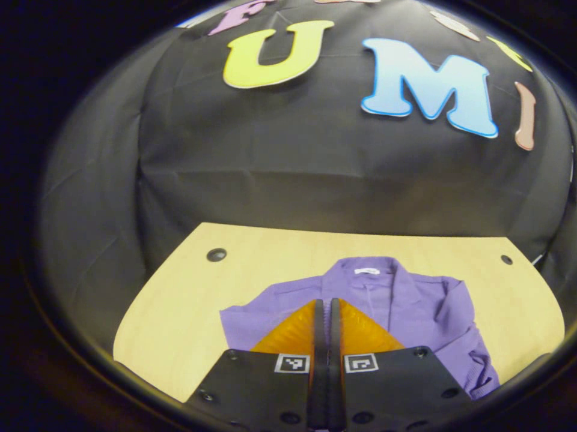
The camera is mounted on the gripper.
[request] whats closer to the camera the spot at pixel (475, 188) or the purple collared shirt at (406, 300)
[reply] The purple collared shirt at (406, 300).
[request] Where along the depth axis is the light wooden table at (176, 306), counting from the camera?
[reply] Around 0.324 m.
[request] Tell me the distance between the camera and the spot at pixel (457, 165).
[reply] Around 0.340 m.
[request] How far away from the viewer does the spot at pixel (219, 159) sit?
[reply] Around 0.594 m.
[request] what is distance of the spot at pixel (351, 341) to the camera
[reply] Around 0.075 m.
